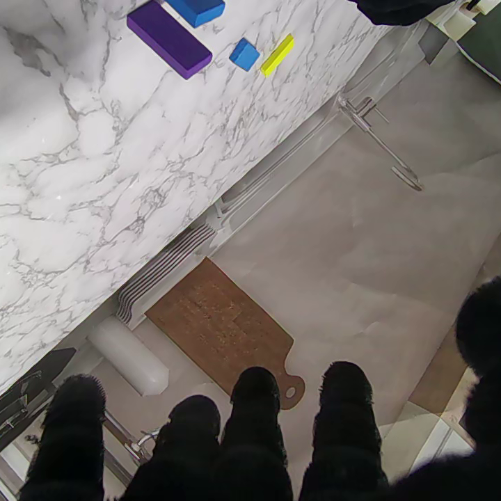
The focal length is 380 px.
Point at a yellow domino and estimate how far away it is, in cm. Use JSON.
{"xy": [284, 47], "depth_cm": 40.0}
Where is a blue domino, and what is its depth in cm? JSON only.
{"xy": [244, 56], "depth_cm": 33.3}
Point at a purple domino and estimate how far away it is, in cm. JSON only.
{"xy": [152, 23], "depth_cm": 19.6}
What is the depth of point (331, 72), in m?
0.71
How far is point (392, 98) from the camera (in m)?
1.00
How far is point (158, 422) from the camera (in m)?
0.64
